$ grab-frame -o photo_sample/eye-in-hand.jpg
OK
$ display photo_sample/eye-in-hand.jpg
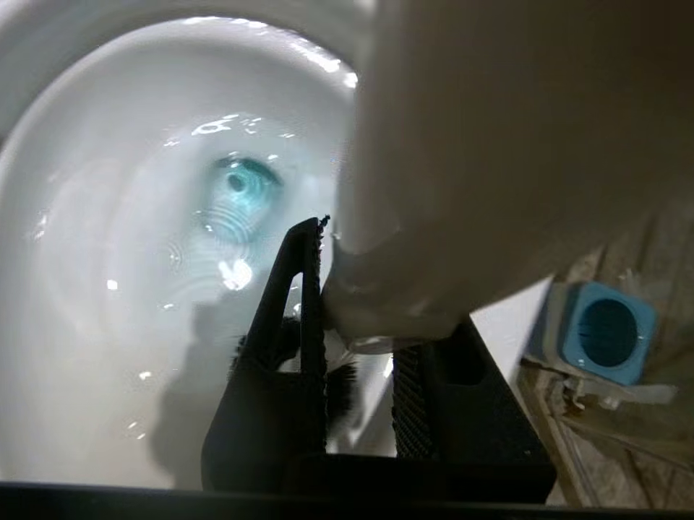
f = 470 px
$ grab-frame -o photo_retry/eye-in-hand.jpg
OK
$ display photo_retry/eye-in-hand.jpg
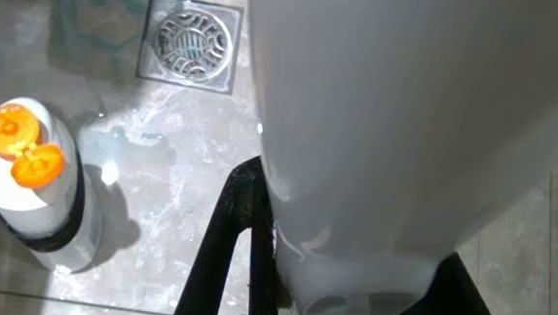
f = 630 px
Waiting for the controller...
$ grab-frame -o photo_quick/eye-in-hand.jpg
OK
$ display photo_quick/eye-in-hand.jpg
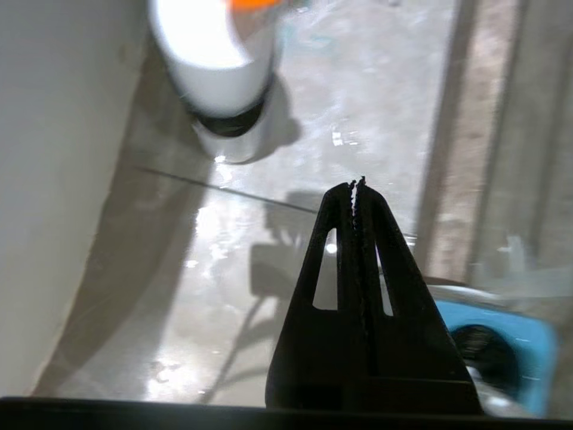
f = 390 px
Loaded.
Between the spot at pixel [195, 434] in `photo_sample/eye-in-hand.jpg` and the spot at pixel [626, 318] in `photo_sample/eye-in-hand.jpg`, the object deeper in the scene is the spot at pixel [626, 318] in `photo_sample/eye-in-hand.jpg`.
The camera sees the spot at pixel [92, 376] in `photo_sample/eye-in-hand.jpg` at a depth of 0.331 m.
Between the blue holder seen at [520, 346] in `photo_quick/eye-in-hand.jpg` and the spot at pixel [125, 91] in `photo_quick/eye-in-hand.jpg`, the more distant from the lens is the spot at pixel [125, 91] in `photo_quick/eye-in-hand.jpg`.
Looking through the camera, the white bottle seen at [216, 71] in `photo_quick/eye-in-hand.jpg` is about 0.165 m away.
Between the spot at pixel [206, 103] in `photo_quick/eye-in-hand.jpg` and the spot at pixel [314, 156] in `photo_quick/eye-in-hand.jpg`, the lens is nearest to the spot at pixel [206, 103] in `photo_quick/eye-in-hand.jpg`.
